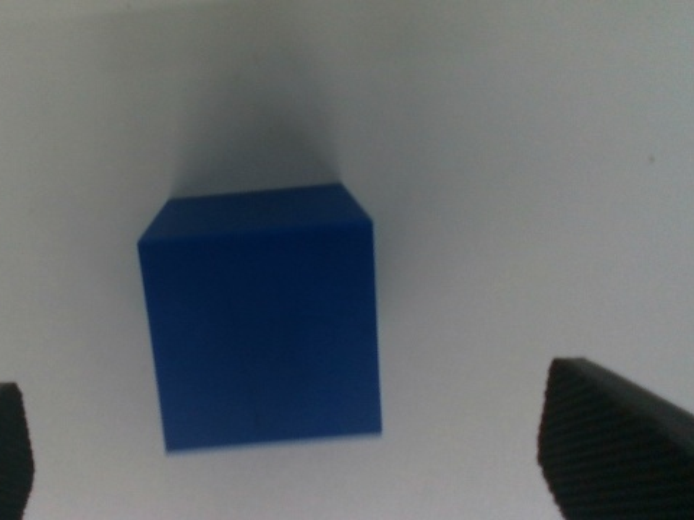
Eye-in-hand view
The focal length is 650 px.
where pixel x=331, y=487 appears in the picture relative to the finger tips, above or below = Below.
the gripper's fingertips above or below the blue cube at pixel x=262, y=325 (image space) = Below.
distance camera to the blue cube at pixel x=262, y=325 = 14 cm.
